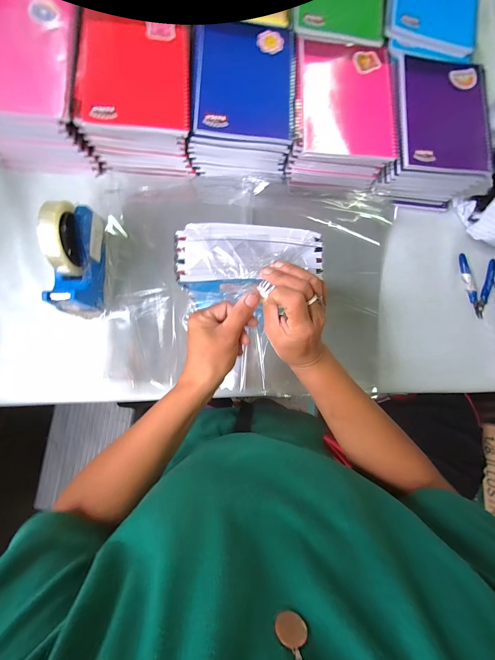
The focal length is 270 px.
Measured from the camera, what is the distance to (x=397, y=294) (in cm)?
50.5

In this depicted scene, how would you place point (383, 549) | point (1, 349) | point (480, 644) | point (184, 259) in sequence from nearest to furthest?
point (480, 644) → point (383, 549) → point (184, 259) → point (1, 349)

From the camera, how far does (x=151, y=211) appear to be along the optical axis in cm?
46.6

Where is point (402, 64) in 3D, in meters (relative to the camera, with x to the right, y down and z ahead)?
(0.251, -0.430, 0.432)

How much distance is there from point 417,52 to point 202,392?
0.649 metres

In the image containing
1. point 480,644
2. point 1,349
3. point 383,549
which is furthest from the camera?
point 1,349

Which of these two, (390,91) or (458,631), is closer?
(458,631)

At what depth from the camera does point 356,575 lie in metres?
0.172

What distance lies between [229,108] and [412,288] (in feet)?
1.436

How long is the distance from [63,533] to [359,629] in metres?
0.234

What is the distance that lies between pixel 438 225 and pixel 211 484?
0.605 m

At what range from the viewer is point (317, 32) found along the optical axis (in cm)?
42.5

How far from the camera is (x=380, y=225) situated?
0.505 metres

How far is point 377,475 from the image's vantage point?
0.297m

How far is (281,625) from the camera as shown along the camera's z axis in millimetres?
150

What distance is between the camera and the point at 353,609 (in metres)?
0.156

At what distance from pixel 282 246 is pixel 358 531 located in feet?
0.844

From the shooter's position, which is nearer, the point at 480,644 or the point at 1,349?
the point at 480,644

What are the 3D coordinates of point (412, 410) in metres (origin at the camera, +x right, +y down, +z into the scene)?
(0.436, 0.213, 0.705)

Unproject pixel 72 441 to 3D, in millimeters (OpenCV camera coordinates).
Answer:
(-522, 333, 795)

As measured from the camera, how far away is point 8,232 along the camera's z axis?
45.1 centimetres

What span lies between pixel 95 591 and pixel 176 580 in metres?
0.054

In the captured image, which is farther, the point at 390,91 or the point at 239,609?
the point at 390,91
